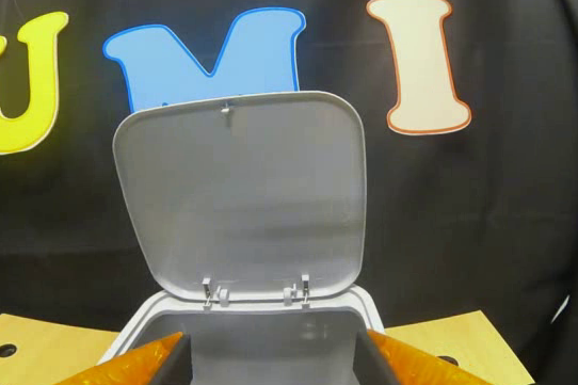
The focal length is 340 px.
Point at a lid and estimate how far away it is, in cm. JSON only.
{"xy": [241, 166], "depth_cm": 25.3}
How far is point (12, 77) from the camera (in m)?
0.479
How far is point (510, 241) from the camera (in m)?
0.585
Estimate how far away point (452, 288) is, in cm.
61.8
